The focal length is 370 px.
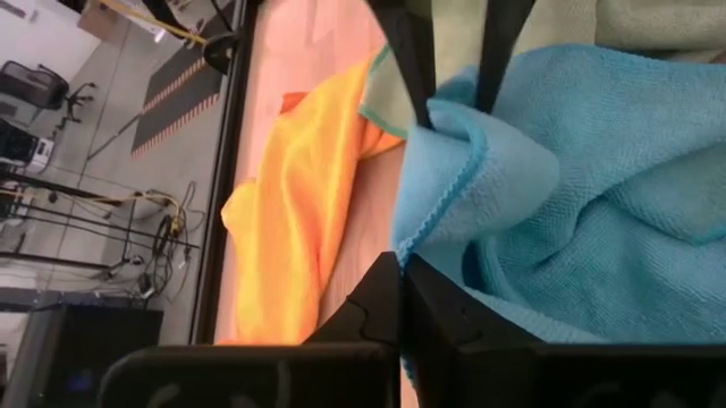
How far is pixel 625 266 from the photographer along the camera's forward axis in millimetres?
172

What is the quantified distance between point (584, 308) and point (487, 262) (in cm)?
5.1

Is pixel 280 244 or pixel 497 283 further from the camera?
pixel 280 244

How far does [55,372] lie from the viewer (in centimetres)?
170.7

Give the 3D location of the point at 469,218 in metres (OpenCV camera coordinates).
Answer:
(0.031, 0.003, 0.112)

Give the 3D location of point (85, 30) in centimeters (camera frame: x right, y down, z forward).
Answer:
(-391.8, -248.4, 507.7)

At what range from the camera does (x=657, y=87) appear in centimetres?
16.3

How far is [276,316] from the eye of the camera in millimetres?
291

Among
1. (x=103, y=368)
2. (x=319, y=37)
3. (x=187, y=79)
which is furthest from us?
(x=187, y=79)

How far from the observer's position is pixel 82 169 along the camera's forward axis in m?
4.288

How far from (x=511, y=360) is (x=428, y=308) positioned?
0.103ft

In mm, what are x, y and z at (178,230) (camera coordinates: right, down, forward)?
(-1216, 150, 2373)

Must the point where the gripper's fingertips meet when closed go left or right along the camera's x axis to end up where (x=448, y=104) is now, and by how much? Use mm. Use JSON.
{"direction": "right", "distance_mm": 22}

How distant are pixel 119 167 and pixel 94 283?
1.389m

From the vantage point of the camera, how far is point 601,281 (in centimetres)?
17.7

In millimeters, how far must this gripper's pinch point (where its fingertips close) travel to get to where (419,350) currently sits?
30

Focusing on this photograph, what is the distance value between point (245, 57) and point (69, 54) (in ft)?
20.610

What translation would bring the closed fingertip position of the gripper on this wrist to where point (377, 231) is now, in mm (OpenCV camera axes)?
(-2, -1, 171)

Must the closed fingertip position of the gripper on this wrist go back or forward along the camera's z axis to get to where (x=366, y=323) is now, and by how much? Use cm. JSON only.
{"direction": "back", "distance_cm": 4.5}

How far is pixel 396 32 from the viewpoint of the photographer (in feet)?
0.504

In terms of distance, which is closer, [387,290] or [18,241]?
[387,290]

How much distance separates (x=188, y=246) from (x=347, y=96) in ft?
7.289

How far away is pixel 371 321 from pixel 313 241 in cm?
23.4

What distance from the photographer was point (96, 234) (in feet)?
9.639

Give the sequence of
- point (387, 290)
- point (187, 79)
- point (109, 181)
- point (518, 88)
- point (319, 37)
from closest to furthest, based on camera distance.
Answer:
point (387, 290)
point (518, 88)
point (319, 37)
point (187, 79)
point (109, 181)

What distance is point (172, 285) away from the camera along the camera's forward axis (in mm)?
2208

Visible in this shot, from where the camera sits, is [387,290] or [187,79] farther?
[187,79]
